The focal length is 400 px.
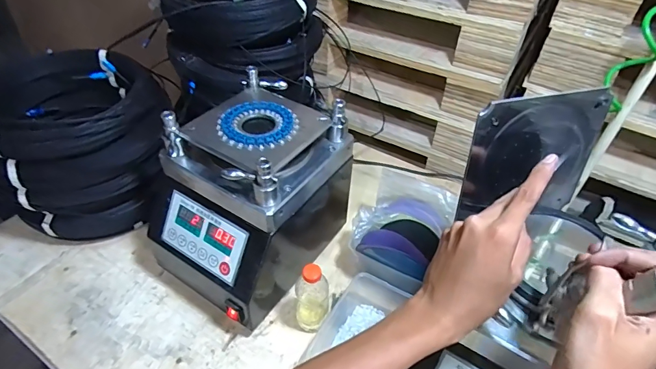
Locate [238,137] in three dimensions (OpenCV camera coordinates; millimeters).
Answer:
(-127, -67, 561)

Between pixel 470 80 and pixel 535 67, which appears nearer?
pixel 535 67

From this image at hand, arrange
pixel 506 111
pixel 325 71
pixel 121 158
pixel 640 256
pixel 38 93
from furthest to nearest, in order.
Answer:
pixel 325 71 > pixel 38 93 > pixel 121 158 > pixel 506 111 > pixel 640 256

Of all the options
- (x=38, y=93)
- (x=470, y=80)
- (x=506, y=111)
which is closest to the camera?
(x=506, y=111)

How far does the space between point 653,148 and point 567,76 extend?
10.37 inches

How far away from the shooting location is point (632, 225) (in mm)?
466

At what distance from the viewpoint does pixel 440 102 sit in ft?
3.207

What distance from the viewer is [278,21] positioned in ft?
2.592

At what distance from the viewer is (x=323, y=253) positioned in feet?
2.507

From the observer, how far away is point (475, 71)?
2.952ft

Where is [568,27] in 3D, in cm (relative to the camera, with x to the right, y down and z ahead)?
(43.9, -28.6, 72.4)

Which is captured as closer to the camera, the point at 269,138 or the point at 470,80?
the point at 269,138

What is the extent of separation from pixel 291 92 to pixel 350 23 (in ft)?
1.040

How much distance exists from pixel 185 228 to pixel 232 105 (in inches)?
8.06

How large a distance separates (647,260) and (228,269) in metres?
0.480

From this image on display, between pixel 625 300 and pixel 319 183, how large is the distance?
0.407 metres

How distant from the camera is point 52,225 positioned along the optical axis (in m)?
0.717

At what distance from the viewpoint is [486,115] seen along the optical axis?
40.6cm

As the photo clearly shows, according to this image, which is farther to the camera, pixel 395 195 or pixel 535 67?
pixel 535 67

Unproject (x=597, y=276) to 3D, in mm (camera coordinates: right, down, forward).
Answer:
(200, 68, 295)

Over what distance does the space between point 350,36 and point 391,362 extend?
33.60 inches

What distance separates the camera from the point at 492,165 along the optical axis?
44.8 cm

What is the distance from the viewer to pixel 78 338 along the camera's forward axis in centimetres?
62.4
